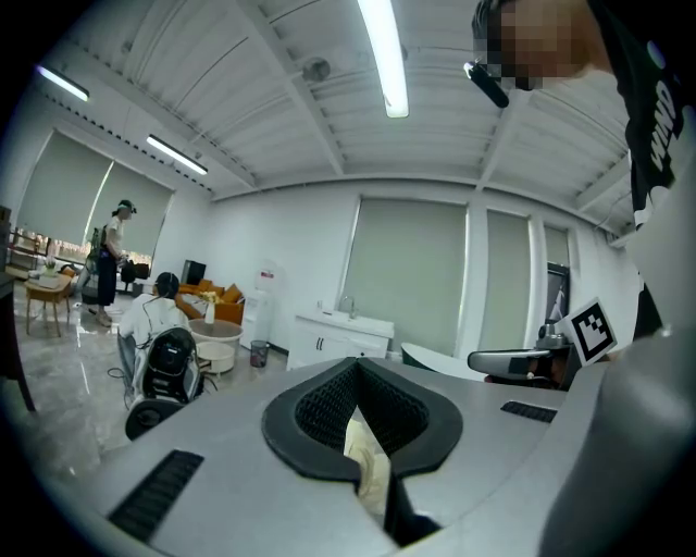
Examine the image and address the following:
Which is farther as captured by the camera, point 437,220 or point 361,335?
point 437,220

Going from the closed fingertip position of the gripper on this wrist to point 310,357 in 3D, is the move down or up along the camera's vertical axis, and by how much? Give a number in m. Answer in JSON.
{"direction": "down", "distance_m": 0.755}

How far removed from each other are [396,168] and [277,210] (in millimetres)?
2003

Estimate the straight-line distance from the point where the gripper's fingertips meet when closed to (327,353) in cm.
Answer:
156.7

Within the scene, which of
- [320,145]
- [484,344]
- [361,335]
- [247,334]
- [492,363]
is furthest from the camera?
[247,334]

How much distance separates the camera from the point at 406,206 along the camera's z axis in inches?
85.26

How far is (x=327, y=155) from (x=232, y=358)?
257.1cm

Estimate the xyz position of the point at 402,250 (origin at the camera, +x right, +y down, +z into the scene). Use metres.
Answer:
(0.655, -0.350, 2.089)

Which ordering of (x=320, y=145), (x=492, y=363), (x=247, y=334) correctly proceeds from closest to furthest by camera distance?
(x=492, y=363) < (x=320, y=145) < (x=247, y=334)

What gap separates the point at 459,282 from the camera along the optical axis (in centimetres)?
185.4

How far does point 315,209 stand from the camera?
2.372m

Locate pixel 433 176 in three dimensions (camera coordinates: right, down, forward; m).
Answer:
(1.032, -1.294, 1.799)

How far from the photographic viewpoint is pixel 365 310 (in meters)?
2.086

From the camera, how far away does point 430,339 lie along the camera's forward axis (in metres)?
1.844

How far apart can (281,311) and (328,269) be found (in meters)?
0.949

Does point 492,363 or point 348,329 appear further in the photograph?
point 348,329

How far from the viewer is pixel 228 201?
10.085 feet

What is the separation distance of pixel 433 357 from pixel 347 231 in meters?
1.820

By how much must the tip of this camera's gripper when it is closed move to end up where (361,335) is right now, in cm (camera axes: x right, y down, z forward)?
(7.2, 47.5, 133.4)

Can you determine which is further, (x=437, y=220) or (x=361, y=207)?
(x=361, y=207)

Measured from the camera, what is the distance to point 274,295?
2.292 m

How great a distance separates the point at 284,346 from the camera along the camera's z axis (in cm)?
216.1

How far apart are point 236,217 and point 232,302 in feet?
5.951

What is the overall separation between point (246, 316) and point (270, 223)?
5.122ft

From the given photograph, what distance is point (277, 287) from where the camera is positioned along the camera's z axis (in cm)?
232.6

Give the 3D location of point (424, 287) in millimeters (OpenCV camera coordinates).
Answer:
(894, 129, 1953)

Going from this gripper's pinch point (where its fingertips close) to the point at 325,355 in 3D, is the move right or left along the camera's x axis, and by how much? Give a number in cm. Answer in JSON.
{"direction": "left", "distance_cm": 27.1}
